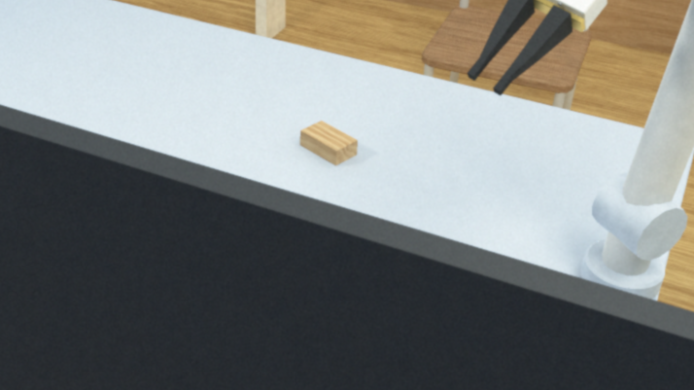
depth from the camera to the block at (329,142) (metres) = 1.48
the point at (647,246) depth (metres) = 1.18
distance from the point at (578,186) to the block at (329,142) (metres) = 0.41
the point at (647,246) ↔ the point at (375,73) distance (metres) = 0.72
